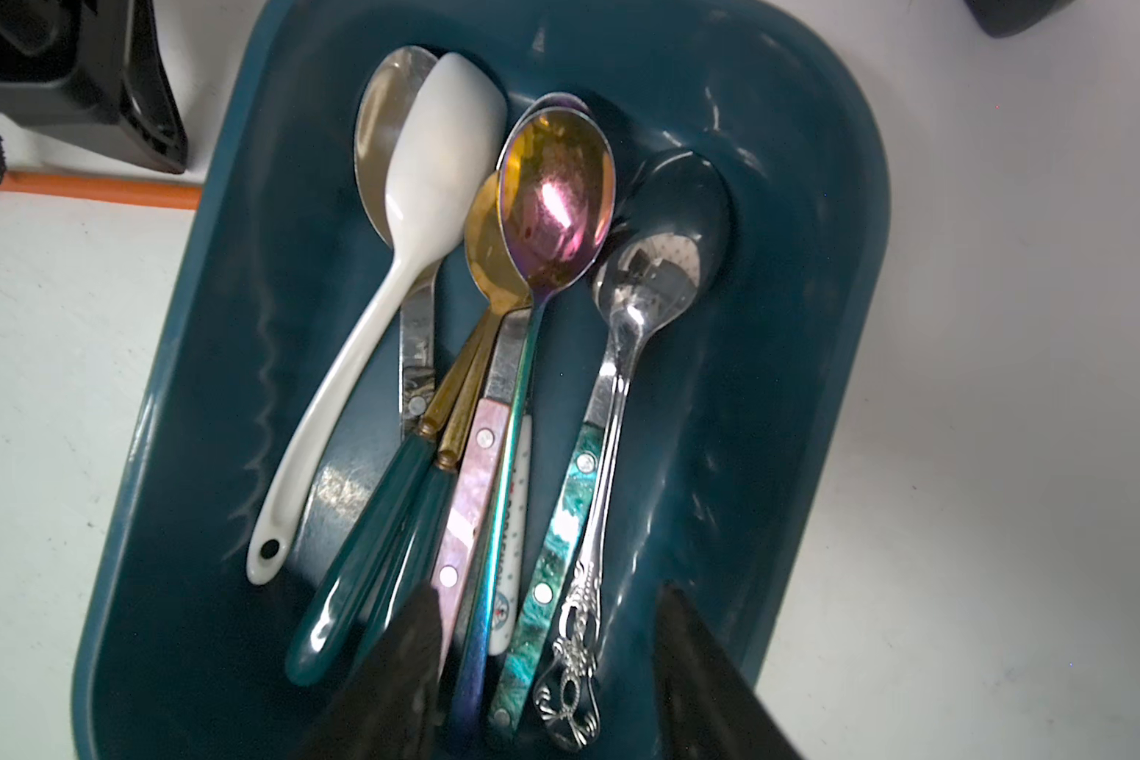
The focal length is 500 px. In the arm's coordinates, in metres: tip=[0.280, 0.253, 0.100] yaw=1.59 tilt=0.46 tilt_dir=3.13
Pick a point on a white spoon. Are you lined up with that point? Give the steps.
White spoon: pixel (431, 167)
Going straight down, the gripper lands at: (529, 479)
Offset right in the picture ≈ -0.033 m
Offset up in the picture ≈ 0.099 m
Picture right, in the arm's axes = (cos(yaw), sin(yaw)) = (cos(1.59), sin(1.59)) = (-0.019, 1.000)
Picture up, in the arm's axes = (-sin(yaw), cos(yaw)) = (-1.000, -0.019)
Move = offset right × picture right + offset up × picture up = -0.033 × (-0.019, 1.000) + 0.099 × (-1.000, -0.019) = (-0.098, -0.035) m
Goal = tip + move = (0.280, 0.253) + (-0.098, -0.035) = (0.182, 0.218) m
Length of the move = √((-0.098)² + (-0.035)²) = 0.104 m
Lined up (within 0.02 m)? 0.104 ≥ 0.02, so no
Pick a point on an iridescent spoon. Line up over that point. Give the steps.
Iridescent spoon: pixel (558, 198)
Going straight down, the gripper lands at: (529, 479)
Offset right in the picture ≈ 0.008 m
Offset up in the picture ≈ 0.090 m
Picture right, in the arm's axes = (cos(yaw), sin(yaw)) = (cos(1.59), sin(1.59)) = (-0.019, 1.000)
Picture up, in the arm's axes = (-sin(yaw), cos(yaw)) = (-1.000, -0.019)
Move = offset right × picture right + offset up × picture up = 0.008 × (-0.019, 1.000) + 0.090 × (-1.000, -0.019) = (-0.090, 0.006) m
Goal = tip + move = (0.280, 0.253) + (-0.090, 0.006) = (0.190, 0.259) m
Length of the move = √((-0.090)² + 0.006²) = 0.090 m
Lined up before moving (within 0.02 m)? 0.090 ≥ 0.02, so no
